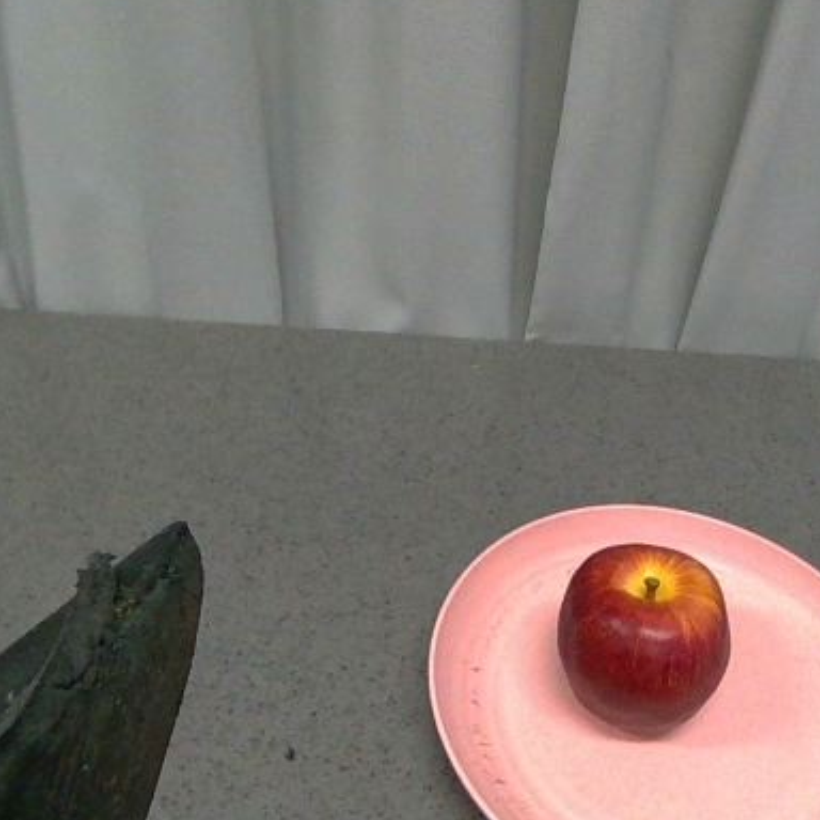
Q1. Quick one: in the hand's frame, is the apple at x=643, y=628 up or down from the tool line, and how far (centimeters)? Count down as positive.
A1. 19.7

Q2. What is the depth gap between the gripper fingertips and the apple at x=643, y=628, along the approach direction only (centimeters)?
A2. 18.1

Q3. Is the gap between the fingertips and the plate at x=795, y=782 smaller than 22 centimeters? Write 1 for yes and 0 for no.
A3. 0

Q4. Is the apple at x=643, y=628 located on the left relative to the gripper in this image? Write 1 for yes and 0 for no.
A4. 0

